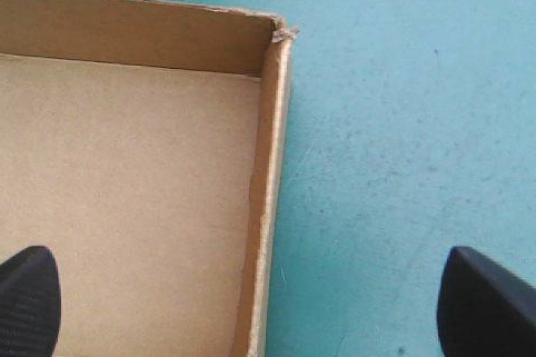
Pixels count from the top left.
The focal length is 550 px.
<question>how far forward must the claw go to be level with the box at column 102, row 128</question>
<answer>21 cm</answer>
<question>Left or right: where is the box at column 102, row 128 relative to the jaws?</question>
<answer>Left</answer>
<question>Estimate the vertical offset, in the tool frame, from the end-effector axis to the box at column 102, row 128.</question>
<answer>Down: 4 cm</answer>
